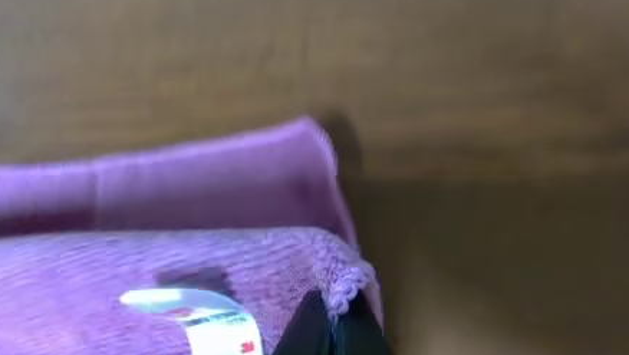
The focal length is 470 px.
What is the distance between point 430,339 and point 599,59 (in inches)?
6.57

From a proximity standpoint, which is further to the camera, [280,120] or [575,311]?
[280,120]

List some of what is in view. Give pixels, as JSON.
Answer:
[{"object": "white tag", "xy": [214, 339]}]

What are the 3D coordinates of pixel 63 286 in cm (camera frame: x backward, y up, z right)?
(-20.3, -4.6, -10.6)

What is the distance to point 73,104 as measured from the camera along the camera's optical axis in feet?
0.97

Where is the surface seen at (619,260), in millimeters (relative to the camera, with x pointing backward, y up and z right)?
(-199, -36, 133)

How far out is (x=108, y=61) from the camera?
30.2cm

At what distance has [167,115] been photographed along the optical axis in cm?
27.7

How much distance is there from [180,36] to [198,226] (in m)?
0.13

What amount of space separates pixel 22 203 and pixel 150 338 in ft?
0.42

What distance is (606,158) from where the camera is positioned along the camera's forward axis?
215 mm

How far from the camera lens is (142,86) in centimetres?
28.8

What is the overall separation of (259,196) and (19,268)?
11.0cm

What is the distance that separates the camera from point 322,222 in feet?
0.75

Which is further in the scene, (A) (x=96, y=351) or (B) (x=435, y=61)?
(B) (x=435, y=61)

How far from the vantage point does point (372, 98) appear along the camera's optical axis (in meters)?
0.25

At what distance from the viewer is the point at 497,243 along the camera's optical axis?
21.2 centimetres

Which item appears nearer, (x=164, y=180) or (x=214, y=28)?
(x=164, y=180)
